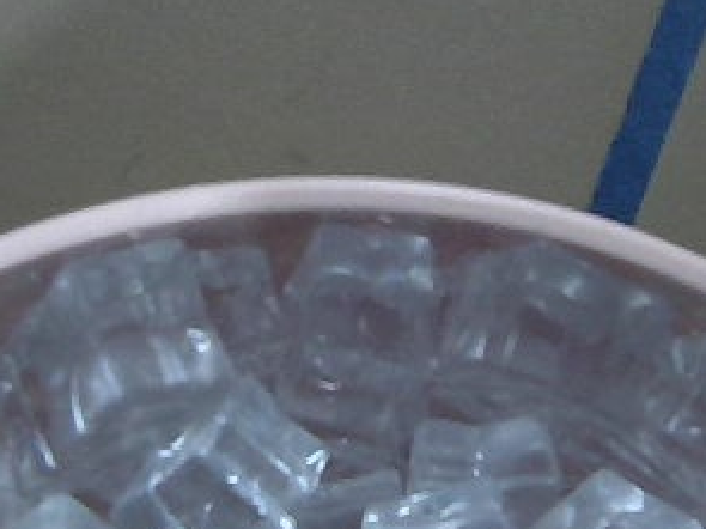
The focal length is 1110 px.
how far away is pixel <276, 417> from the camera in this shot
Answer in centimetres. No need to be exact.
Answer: 18
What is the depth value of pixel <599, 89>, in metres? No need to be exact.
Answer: 0.21
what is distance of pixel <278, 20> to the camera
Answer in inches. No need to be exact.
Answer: 8
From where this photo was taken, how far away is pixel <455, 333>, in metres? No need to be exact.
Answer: 0.17
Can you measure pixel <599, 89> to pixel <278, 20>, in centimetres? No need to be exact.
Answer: 6
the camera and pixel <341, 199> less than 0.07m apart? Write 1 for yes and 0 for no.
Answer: 0
